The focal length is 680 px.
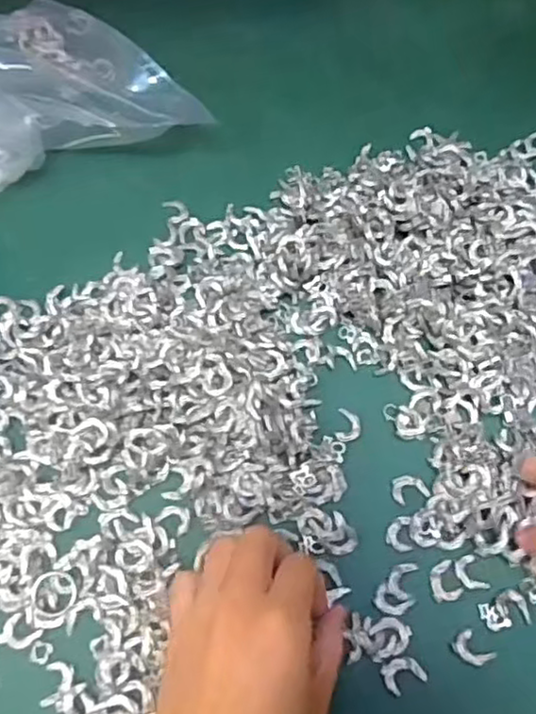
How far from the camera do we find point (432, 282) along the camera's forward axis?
0.401 meters

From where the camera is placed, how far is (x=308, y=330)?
403mm

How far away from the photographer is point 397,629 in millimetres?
333

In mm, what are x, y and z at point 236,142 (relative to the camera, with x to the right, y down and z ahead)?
(-22, -154, 480)

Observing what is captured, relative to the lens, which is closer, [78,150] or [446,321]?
[446,321]

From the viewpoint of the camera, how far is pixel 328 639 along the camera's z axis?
0.312 m

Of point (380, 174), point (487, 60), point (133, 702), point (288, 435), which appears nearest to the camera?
point (133, 702)

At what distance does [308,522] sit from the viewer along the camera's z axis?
13.97 inches

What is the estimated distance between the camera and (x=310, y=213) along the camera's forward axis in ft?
1.396

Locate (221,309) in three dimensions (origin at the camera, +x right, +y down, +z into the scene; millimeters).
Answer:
(-27, -28, 398)

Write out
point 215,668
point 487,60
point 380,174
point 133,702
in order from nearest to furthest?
point 215,668
point 133,702
point 380,174
point 487,60

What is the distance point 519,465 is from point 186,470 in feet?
0.579

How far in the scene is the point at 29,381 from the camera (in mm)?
392

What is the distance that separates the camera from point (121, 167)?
0.466 metres

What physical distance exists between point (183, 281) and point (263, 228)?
0.061 metres

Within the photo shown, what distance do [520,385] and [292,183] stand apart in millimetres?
197

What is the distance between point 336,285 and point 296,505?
13.2cm

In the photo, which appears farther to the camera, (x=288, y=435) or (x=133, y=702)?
(x=288, y=435)

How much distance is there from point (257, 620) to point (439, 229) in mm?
253

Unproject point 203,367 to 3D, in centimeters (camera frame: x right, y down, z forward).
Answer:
(-3.5, 0.5, 38.1)

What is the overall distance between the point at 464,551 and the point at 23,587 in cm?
22.0

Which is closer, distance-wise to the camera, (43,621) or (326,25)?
(43,621)

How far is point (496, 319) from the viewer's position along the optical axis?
382 mm
